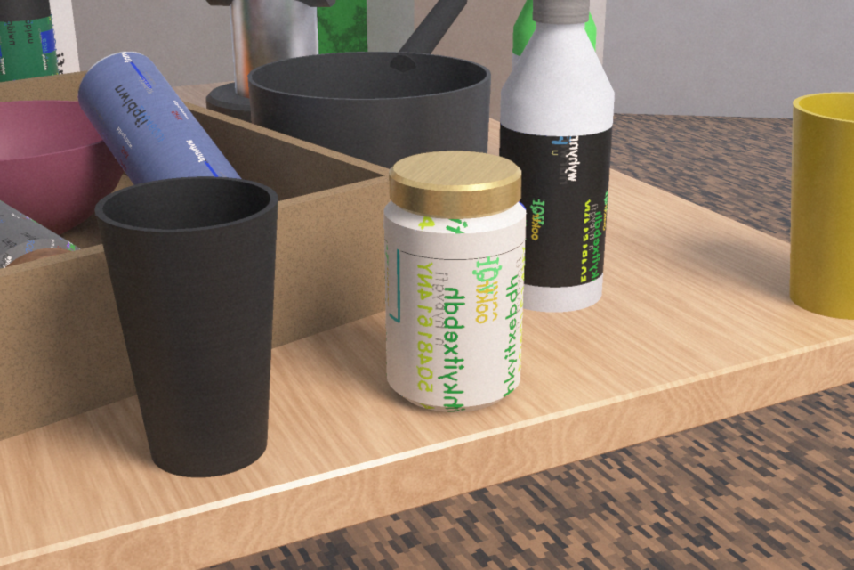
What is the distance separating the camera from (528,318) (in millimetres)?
601

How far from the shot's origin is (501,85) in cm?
231.5

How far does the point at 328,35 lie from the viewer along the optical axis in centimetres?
346.6

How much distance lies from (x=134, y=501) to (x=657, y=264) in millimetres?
370

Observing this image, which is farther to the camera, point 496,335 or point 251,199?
point 496,335

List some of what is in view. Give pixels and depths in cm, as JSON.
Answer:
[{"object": "jar", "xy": [454, 279], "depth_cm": 47.1}, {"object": "cup", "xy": [196, 314], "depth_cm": 41.5}]

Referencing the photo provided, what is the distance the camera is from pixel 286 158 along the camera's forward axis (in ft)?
2.19

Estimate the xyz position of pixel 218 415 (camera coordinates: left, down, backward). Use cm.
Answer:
(8.4, 5.3, -43.9)

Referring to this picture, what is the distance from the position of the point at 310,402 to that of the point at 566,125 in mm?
198

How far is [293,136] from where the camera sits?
705mm

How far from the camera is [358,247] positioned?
58.5 cm

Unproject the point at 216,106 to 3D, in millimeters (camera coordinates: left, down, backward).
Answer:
(185, -156, -950)

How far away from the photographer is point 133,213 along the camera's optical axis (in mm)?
451

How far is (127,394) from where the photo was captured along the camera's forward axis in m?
0.52

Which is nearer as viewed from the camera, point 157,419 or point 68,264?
point 157,419

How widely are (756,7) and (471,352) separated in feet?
11.41

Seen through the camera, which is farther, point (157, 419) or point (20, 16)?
point (20, 16)

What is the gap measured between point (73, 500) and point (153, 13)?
375.4 centimetres
